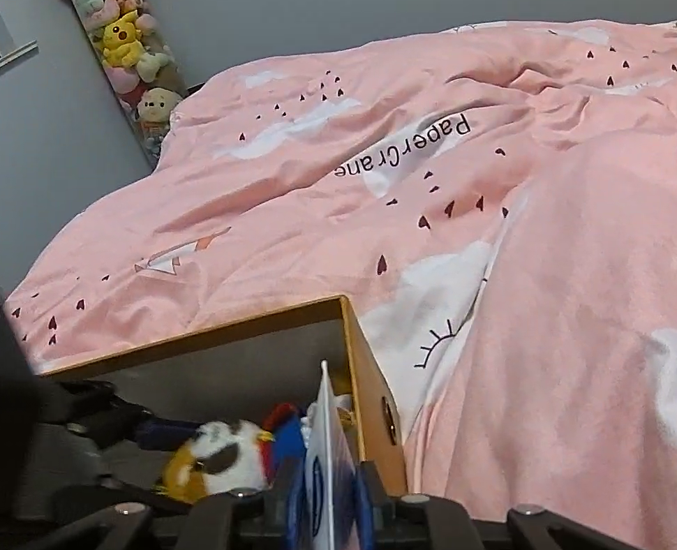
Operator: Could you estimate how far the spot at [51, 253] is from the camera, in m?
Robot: Somewhere near 0.679m.
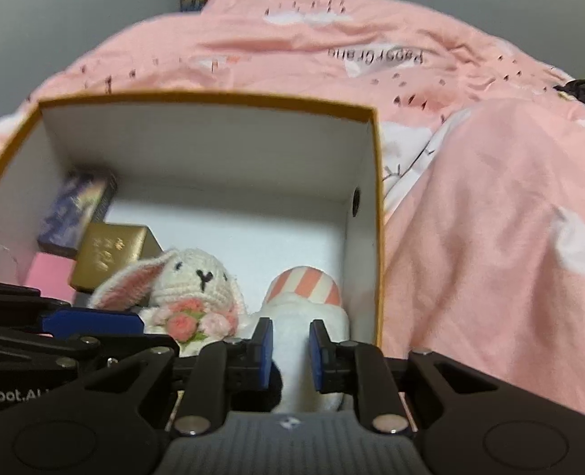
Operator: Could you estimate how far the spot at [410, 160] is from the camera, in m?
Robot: Somewhere near 0.328m.
